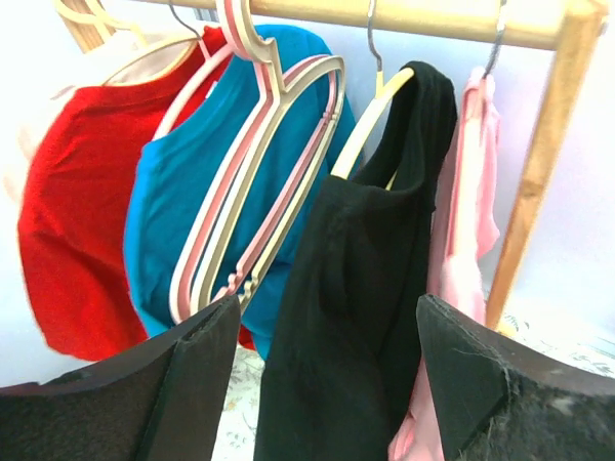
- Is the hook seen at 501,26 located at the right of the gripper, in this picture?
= Yes
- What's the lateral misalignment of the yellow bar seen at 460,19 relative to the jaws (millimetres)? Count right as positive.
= 76
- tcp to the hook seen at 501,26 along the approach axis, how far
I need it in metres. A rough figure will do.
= 0.15
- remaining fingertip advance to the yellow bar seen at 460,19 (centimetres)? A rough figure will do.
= 17
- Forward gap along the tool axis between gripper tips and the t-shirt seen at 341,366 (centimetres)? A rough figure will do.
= 5
